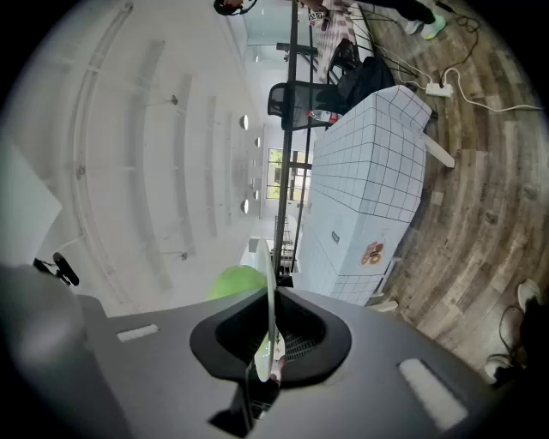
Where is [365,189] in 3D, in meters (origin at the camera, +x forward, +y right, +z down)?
(0.386, 0.311, -0.114)

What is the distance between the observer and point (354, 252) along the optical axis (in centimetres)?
47.4

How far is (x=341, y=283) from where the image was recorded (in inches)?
21.09

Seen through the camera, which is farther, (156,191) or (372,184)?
(156,191)

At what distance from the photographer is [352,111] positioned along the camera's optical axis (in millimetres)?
410

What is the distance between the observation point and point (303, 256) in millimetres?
1191

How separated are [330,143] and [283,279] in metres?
1.506

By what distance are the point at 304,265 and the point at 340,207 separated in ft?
2.274

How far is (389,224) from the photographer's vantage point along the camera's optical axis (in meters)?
0.418

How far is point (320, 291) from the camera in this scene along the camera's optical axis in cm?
68.8

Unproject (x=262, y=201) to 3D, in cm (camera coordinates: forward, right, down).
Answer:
(745.0, -70.8, -122.3)

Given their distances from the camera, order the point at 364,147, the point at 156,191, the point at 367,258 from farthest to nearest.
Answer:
the point at 156,191 > the point at 367,258 > the point at 364,147

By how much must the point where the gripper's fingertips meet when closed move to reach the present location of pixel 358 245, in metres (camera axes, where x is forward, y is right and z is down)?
(0.354, 0.339, 0.037)

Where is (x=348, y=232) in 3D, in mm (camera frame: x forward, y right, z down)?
(479, 294, 39)

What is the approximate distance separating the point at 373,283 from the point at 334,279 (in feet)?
0.745

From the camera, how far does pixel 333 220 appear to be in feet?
2.085

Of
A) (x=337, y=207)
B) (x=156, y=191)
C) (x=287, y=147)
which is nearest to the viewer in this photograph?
(x=337, y=207)

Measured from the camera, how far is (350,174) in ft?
1.575

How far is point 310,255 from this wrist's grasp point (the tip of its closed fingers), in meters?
0.914

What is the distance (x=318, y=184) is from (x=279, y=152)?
21.942ft

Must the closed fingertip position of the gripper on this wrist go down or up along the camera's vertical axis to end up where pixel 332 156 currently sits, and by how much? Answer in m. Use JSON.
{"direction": "up", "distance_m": 0.435}

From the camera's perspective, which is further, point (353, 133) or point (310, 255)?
point (310, 255)

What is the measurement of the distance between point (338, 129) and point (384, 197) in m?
0.455

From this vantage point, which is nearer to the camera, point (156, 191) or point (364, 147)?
point (364, 147)

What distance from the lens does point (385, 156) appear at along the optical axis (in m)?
0.334

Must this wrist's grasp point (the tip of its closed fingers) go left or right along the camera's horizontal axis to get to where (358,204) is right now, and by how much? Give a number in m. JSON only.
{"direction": "right", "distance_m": 0.308}

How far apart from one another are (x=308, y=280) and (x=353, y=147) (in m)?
0.906
